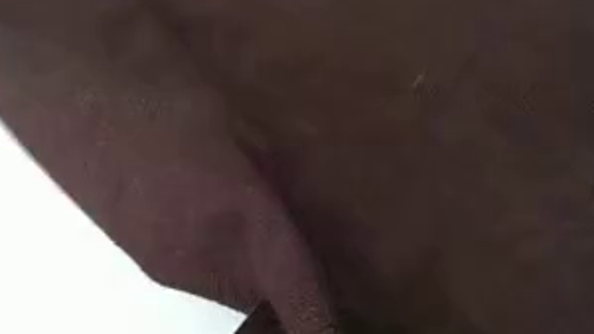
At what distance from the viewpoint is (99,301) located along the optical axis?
0.20 meters

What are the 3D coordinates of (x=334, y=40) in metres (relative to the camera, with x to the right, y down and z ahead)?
(0.009, -0.031, 0.162)

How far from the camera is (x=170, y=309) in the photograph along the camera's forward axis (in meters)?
0.18

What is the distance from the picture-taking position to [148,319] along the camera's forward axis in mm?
186

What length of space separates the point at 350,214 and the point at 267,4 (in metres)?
0.06

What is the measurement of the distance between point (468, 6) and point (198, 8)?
2.98 inches

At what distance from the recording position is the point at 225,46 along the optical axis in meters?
0.18

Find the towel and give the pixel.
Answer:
(480, 121)

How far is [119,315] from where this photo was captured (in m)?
0.19

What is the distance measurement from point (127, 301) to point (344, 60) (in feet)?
0.32

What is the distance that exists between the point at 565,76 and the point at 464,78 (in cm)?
2.0

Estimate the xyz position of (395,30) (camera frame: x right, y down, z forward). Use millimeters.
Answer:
(22, -31, 154)

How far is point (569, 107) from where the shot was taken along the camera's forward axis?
0.436 ft

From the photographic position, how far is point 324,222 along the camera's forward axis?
6.10 inches

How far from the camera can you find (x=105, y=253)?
20.2 centimetres
